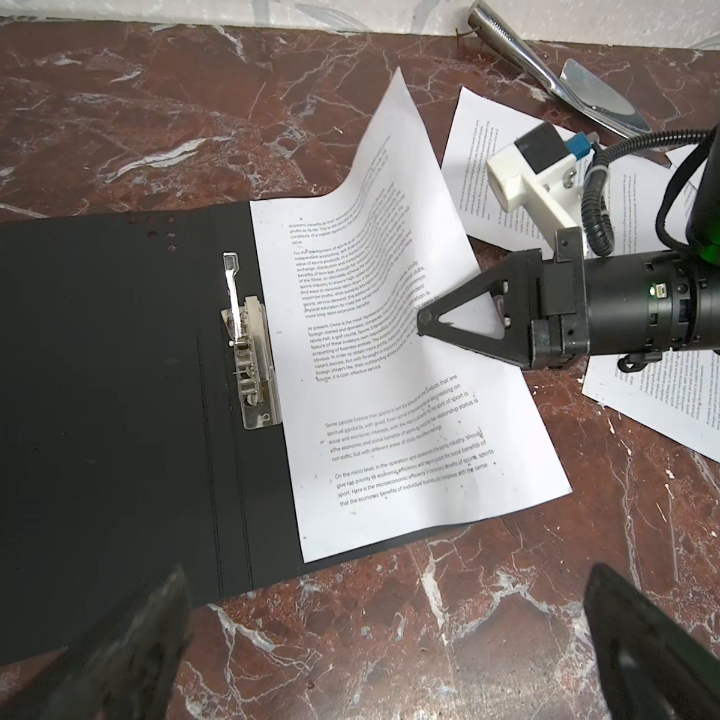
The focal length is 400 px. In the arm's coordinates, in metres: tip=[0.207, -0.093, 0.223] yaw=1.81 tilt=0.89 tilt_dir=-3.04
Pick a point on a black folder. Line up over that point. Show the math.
Black folder: pixel (42, 458)
Where the gripper would land: (329, 562)
Offset right in the picture ≈ -0.203 m
Offset up in the picture ≈ 0.063 m
Picture right, in the arm's axes = (cos(yaw), sin(yaw)) = (cos(1.81), sin(1.81)) = (-0.237, 0.972)
Picture up, in the arm's axes = (-sin(yaw), cos(yaw)) = (-0.972, -0.237)
Move = offset right × picture right + offset up × picture up = -0.203 × (-0.237, 0.972) + 0.063 × (-0.972, -0.237) = (-0.013, -0.212) m
Goal = tip + move = (0.207, -0.093) + (-0.013, -0.212) = (0.194, -0.305) m
Length of the move = √((-0.013)² + (-0.212)²) = 0.212 m
Lined up already (within 0.02 m)? 0.212 ≥ 0.02, so no
